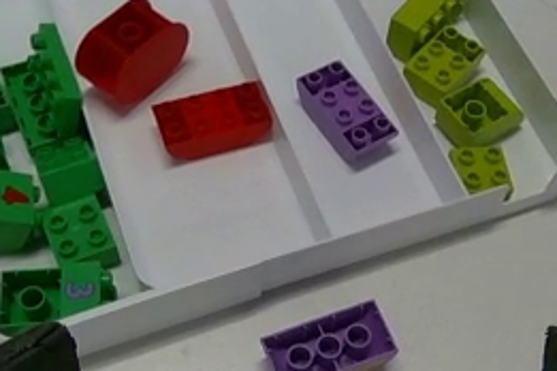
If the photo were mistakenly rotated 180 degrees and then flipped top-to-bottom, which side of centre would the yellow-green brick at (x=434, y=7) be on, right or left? Left.
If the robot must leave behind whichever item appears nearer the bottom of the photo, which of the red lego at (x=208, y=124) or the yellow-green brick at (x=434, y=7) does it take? The yellow-green brick.
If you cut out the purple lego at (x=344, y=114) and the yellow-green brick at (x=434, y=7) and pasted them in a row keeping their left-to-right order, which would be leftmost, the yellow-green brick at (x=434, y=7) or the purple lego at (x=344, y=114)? The purple lego.
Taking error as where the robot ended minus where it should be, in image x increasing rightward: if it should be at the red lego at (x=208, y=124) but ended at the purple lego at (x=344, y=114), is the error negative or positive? Positive.
